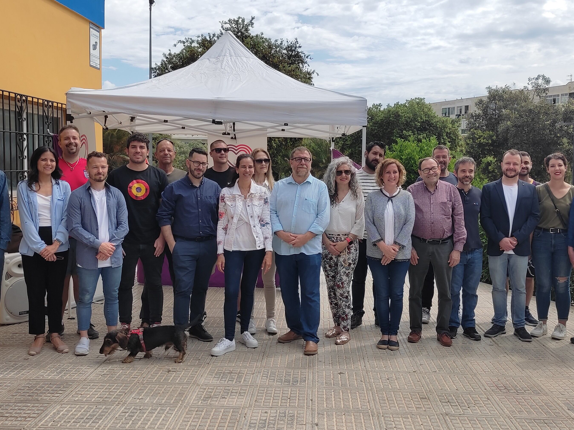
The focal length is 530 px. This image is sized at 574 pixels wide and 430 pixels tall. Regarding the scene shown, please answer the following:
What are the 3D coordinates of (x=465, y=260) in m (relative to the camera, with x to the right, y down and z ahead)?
(1.73, 0.44, 5.14)

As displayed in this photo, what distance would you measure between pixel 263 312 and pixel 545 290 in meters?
3.01

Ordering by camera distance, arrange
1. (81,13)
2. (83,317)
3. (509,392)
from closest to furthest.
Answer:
(509,392) < (83,317) < (81,13)

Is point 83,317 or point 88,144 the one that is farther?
point 88,144

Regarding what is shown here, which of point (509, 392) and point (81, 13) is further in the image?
point (81, 13)

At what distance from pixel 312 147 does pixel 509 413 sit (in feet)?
92.2

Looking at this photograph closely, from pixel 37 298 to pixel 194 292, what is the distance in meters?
1.35

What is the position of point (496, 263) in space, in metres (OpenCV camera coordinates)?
(2.07, 0.48, 5.21)

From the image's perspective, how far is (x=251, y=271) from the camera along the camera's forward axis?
481cm

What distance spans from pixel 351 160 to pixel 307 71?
2005cm

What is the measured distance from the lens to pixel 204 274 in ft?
16.1

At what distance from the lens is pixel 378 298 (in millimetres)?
4908

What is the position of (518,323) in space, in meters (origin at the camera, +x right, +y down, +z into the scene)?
(2.30, 1.08, 5.22)

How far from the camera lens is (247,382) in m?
3.97

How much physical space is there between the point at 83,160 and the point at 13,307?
1.71 metres

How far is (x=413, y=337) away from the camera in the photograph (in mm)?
5049

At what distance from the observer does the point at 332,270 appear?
4.95 meters

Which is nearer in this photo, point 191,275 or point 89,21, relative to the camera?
point 191,275

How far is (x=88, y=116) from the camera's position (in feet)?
20.6

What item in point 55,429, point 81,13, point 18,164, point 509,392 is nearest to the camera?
point 55,429

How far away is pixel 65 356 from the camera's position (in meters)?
4.58

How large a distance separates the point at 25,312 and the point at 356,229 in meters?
3.59

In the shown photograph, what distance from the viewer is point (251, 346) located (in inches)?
191
